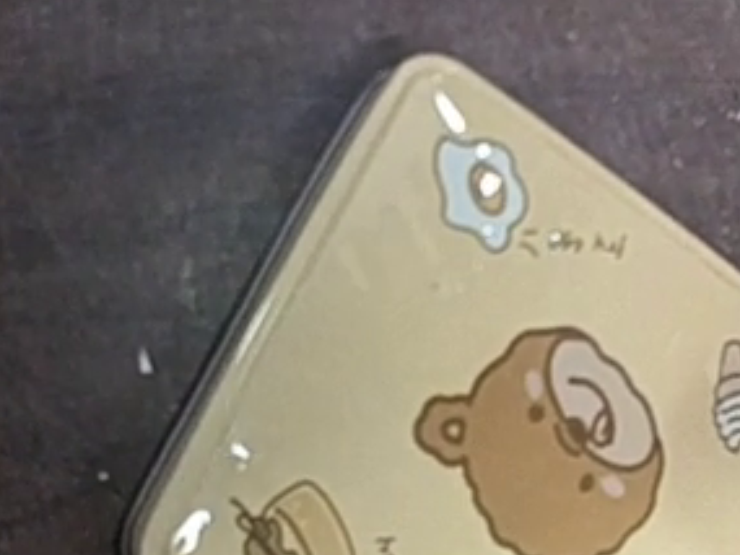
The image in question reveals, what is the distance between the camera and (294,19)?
169mm

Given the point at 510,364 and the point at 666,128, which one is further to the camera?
the point at 666,128

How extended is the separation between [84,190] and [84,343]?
2.7 centimetres

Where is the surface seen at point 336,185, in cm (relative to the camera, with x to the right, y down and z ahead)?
(-0.6, -1.6, 15.5)

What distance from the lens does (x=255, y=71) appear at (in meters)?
0.17

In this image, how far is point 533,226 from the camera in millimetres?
171

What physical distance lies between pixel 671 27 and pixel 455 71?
76 mm

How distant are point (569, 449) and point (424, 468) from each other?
32 millimetres

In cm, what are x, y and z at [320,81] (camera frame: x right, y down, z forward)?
(-1.0, -3.9, 17.0)

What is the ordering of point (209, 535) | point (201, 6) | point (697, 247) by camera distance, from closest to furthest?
1. point (209, 535)
2. point (201, 6)
3. point (697, 247)

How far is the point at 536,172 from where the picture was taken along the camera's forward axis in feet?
0.56

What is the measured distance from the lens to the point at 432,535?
0.16 meters

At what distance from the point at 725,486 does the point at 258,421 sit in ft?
0.36

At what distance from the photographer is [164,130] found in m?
0.16

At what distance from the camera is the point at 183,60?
0.16 metres

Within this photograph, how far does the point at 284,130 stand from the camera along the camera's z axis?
16.6cm

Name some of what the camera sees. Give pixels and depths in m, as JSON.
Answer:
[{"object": "lid", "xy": [549, 507], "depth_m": 0.165}]

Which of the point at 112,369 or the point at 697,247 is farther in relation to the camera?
the point at 697,247
